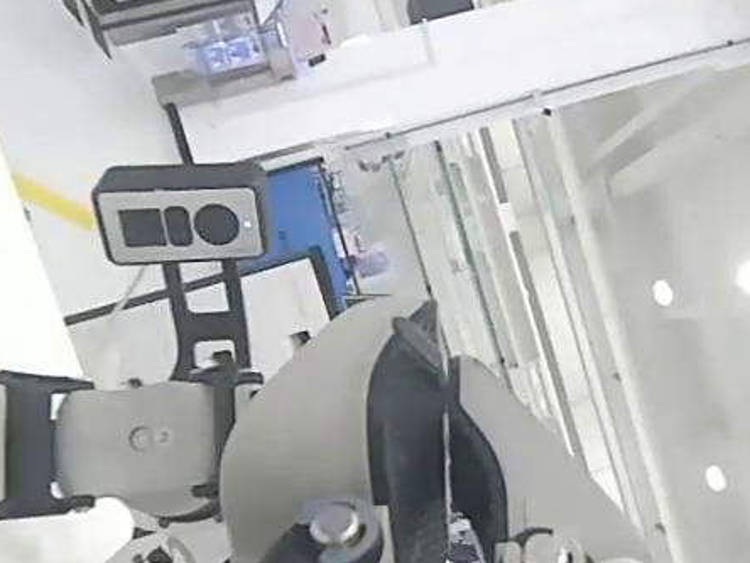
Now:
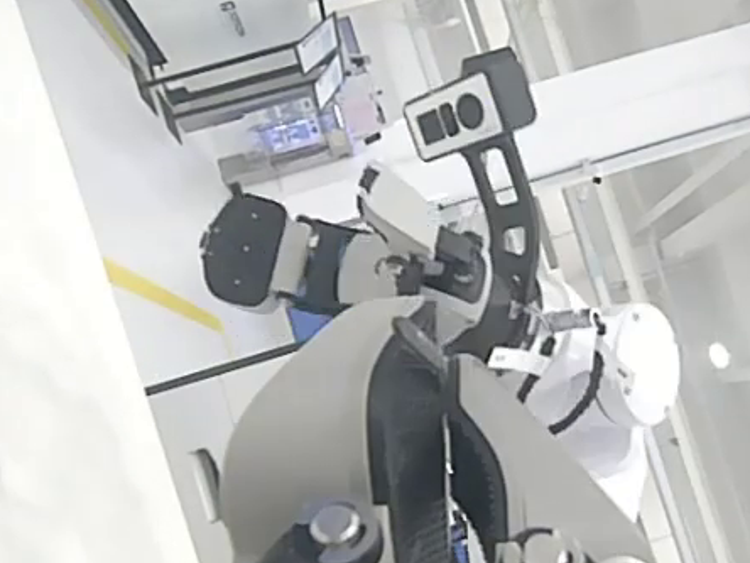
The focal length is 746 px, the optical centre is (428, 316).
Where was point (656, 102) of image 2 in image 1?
[608, 32]
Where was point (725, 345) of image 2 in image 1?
[669, 283]
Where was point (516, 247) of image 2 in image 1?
moved
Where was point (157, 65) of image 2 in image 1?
out of view
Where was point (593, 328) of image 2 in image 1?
moved
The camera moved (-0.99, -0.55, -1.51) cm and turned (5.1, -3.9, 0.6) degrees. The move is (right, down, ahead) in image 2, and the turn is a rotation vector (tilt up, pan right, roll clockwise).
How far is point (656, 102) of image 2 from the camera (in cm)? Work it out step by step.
Same point in image 1: (608, 32)
Lens distortion: small
With the camera's turn undone = (608, 32) rotated by (-5.1, 3.9, -0.6) degrees = (654, 99)
Parallax in y = 99 - 102 = -3 px, too small to triangulate
Depth ≈ 293.8 cm
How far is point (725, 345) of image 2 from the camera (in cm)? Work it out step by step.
Same point in image 1: (669, 283)
Lens distortion: small
With the camera's turn undone = (669, 283) rotated by (-5.1, 3.9, -0.6) degrees = (726, 347)
Parallax in y = 347 - 345 = 2 px, too small to triangulate
Depth ≈ 426.9 cm
